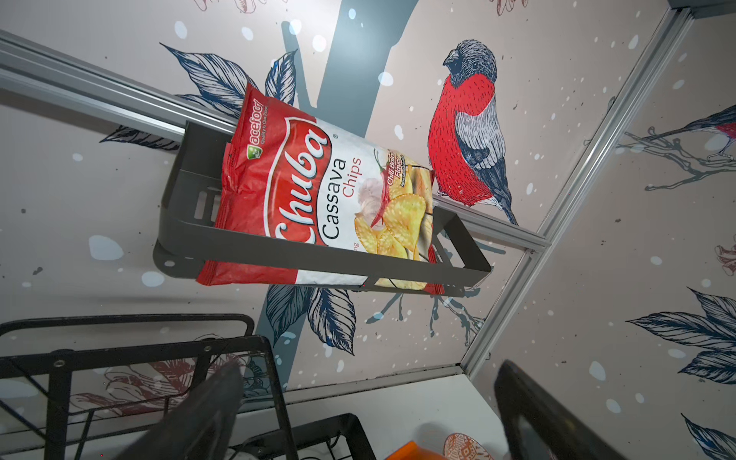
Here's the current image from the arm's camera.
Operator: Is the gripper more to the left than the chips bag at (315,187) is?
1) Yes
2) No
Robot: 2
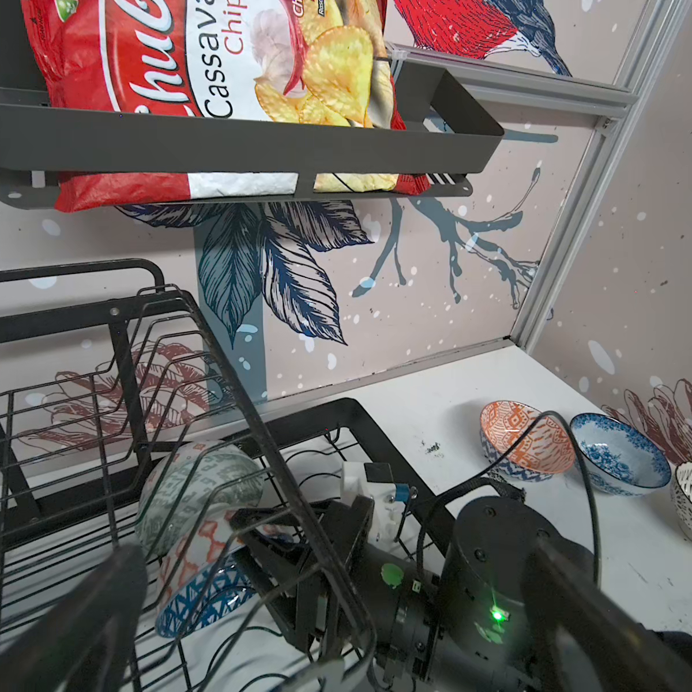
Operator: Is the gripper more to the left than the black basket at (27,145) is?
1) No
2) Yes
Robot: 1
